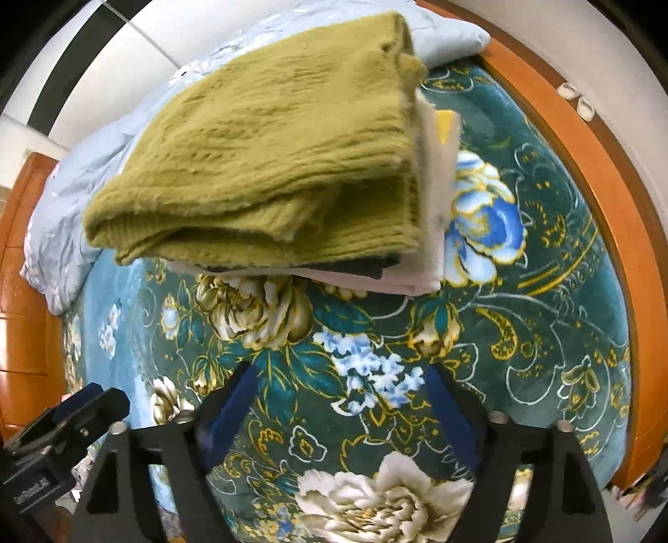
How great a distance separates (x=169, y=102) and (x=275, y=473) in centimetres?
48.1

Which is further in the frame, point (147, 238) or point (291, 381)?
point (291, 381)

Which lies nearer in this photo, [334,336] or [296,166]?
[296,166]

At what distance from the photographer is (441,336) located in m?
0.263

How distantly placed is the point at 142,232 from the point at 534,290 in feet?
1.265

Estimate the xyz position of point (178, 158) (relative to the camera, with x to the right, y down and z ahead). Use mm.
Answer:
(-91, -76, 111)

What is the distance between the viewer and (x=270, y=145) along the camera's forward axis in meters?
0.109

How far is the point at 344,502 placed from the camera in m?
0.256

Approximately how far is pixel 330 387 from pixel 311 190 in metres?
0.245

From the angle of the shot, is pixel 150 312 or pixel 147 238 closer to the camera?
pixel 147 238

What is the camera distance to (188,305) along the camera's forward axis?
1.307 ft

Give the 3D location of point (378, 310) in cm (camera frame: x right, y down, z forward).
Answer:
(4.7, 2.2, 29.4)

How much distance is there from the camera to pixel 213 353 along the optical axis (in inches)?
14.23

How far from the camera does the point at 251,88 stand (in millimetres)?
126

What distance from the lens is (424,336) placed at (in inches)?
10.63

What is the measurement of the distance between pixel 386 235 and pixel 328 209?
3.2 cm

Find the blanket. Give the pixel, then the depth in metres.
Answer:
(522, 334), 0.230 metres

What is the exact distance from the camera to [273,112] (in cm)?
11.6
